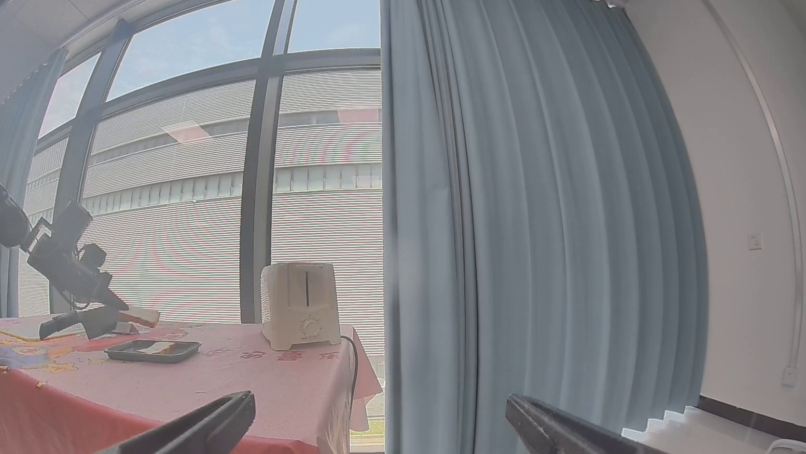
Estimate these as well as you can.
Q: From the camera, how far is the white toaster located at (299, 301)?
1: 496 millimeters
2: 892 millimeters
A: 1
